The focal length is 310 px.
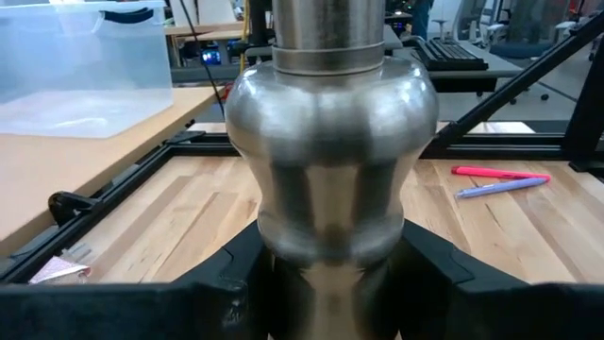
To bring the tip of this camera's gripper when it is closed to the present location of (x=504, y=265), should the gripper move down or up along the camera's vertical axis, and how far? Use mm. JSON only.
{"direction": "down", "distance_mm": 80}

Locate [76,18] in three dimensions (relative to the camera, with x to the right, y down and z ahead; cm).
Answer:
(-41.0, -27.9, 54.5)

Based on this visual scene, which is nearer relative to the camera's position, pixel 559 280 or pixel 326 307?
pixel 326 307

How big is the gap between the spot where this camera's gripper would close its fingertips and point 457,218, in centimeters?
34.6

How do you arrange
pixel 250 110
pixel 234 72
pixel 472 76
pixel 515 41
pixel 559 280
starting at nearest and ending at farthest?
1. pixel 250 110
2. pixel 559 280
3. pixel 472 76
4. pixel 234 72
5. pixel 515 41

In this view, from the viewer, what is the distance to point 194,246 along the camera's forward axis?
1.238 feet

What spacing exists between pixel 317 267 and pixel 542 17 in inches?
177.85

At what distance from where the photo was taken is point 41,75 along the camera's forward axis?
0.607 meters

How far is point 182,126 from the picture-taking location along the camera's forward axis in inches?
30.61

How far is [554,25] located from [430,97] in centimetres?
448.8

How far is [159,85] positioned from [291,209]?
2.818 ft

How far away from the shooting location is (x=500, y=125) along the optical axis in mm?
646

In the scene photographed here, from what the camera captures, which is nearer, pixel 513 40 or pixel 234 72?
pixel 234 72

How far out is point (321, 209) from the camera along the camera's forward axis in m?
0.062

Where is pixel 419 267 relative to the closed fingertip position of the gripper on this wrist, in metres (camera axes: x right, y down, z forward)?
(0.017, 0.003, -0.037)

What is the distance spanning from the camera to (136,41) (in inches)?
26.79

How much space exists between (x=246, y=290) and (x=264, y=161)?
0.082ft

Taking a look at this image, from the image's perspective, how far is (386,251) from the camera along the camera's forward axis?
0.070m

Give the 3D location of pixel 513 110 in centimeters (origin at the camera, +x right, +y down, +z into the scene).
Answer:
(217.2, -65.8, 314.1)

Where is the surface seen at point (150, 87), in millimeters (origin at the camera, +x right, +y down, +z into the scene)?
(-391, -218, 771)

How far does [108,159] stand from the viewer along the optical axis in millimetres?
580

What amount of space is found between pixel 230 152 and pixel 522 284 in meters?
0.564

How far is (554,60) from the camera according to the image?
442 millimetres

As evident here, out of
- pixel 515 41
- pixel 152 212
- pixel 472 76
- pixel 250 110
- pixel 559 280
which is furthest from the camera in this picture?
pixel 515 41

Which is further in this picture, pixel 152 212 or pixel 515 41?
pixel 515 41

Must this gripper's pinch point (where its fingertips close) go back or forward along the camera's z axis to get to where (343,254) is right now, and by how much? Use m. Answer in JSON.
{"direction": "back", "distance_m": 0.045}

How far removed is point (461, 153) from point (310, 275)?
53.7cm
